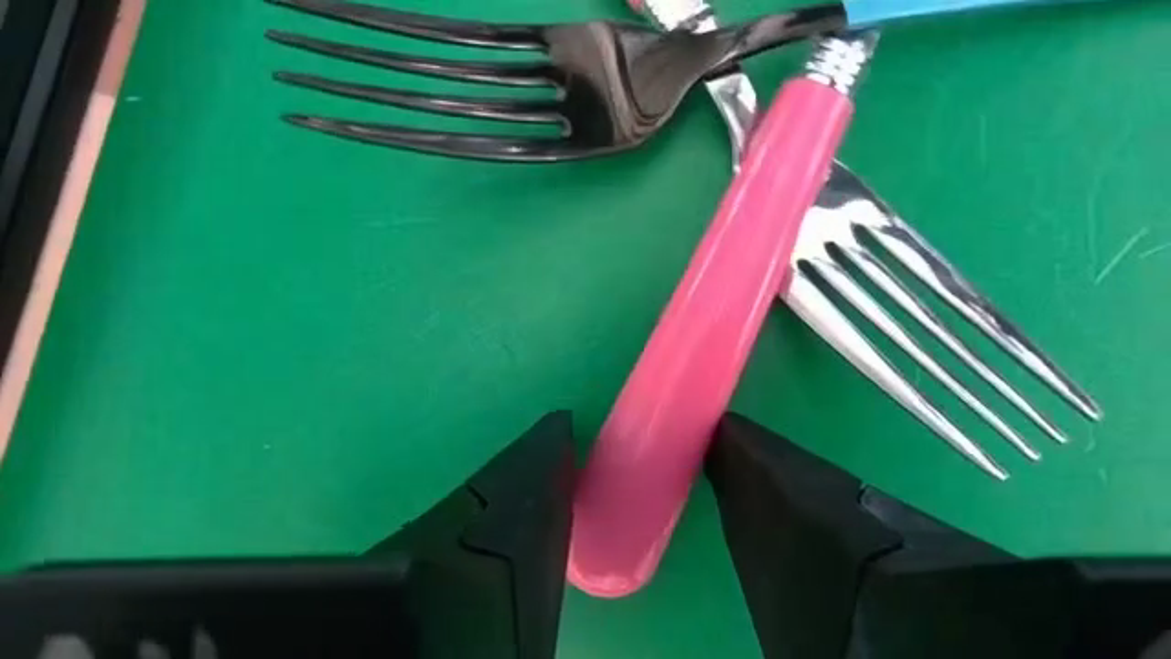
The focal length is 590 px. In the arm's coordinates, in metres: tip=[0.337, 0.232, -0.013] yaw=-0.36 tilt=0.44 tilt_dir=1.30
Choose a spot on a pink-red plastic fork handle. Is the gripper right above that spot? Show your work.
Pink-red plastic fork handle: at (687, 368)
Spot straight below the gripper: (646, 438)
Offset right in the image ≈ 0.005 m
Offset up in the image ≈ 0.012 m
Image right, in the arm's axes = (cos(yaw), sin(yaw)) = (cos(-0.36), sin(-0.36)) = (0.936, -0.352)
Image up, in the arm's axes = (-sin(yaw), cos(yaw)) = (0.352, 0.936)
Move = offset right * image right + offset up * image up = 0.005 * (0.936, -0.352) + 0.012 * (0.352, 0.936) = (0.009, 0.009) m
Goal = tip + move = (0.337, 0.232) + (0.009, 0.009) = (0.346, 0.241) m
Distance to move = sqrt(0.009^2 + 0.009^2) = 0.013 m
Lined up (within 0.02 m)? 0.013 < 0.02, so yes
